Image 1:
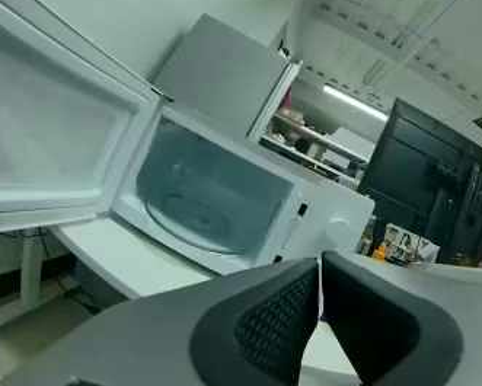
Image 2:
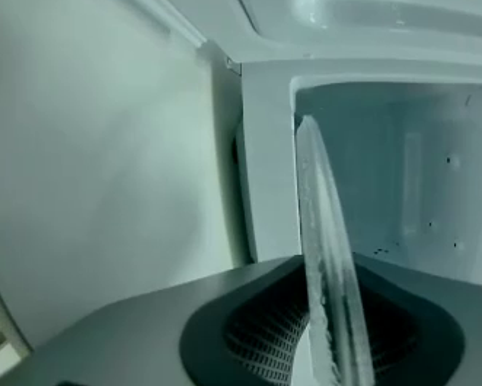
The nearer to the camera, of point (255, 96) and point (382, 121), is point (255, 96).
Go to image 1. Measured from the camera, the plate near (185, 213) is 0.55 meters away.
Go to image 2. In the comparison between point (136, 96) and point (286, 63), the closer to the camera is point (136, 96).
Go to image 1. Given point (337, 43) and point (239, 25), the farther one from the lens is point (337, 43).
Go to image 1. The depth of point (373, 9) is 1.54 meters.
